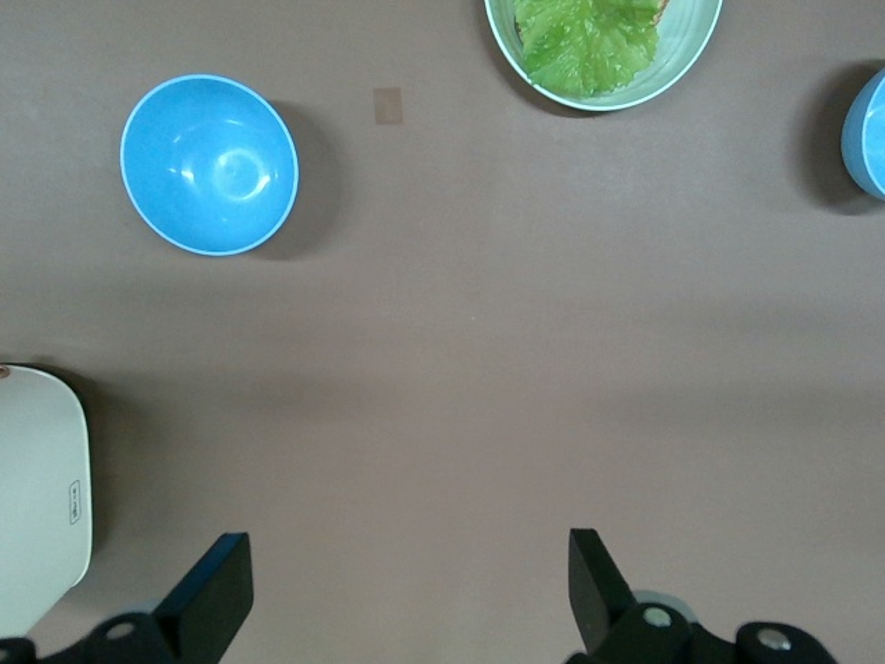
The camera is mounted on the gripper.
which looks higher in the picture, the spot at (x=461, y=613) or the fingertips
the fingertips
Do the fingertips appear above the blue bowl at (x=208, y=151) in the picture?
no
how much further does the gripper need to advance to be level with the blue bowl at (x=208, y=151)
30.4 centimetres
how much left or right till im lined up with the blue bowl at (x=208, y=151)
left by 19.2 centimetres
